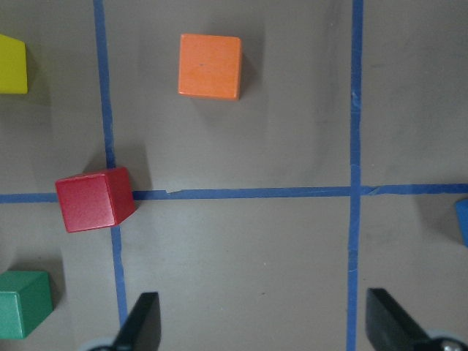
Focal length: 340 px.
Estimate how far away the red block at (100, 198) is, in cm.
30.2
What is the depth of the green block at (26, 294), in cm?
34.0
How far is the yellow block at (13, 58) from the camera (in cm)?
31.5
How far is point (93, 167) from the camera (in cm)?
34.8
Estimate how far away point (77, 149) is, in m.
0.345
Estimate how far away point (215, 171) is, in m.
0.342
